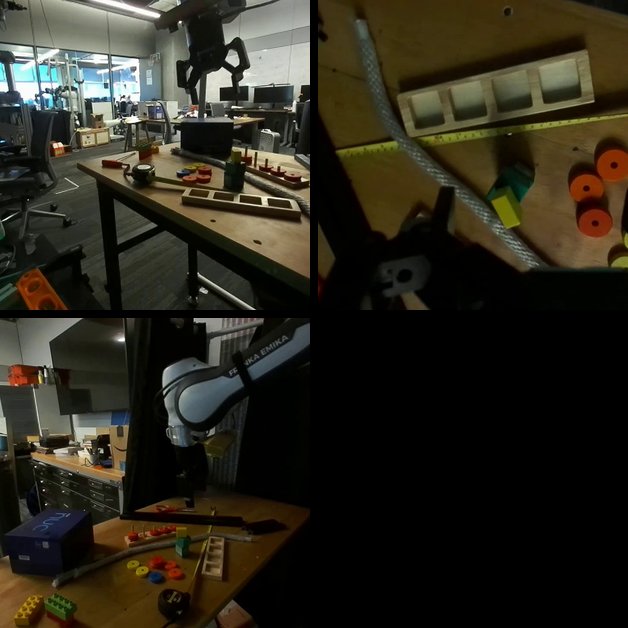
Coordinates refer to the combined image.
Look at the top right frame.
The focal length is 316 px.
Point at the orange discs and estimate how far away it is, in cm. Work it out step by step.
Pixel: (604, 173)
Edge pixels: (614, 148), (614, 180)
Size in the image = 180 - 148 = 32 px
True size ≈ 3.6 cm
Depth = focal length · true size / size in the image = 316 · 3.6 / 32 = 35.6 cm
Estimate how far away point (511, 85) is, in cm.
34.4
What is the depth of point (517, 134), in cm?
36.3
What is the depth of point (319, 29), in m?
0.38
